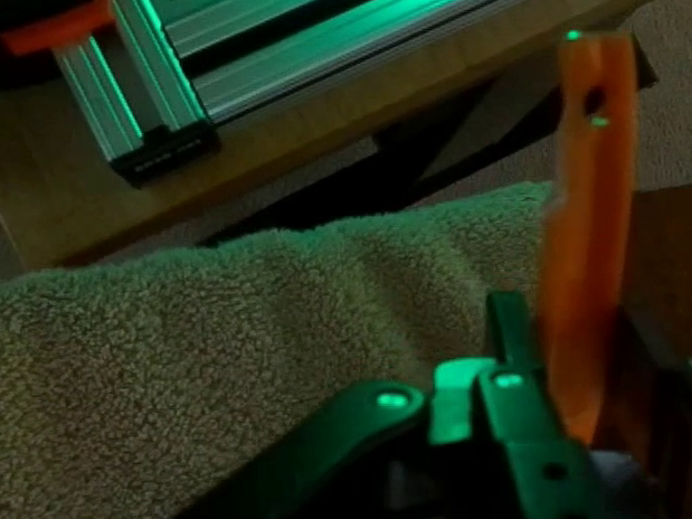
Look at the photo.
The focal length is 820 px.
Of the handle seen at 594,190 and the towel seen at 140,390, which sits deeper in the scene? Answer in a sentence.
The towel is more distant.
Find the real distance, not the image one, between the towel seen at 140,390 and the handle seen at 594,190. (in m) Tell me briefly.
Looks like 0.176 m.
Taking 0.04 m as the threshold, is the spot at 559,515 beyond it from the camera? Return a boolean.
True
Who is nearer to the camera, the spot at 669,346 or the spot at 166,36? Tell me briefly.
The spot at 669,346, by the look of it.
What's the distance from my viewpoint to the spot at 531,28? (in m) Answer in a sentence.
That's 0.346 m.
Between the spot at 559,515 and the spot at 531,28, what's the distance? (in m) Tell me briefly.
Estimated: 0.294 m.
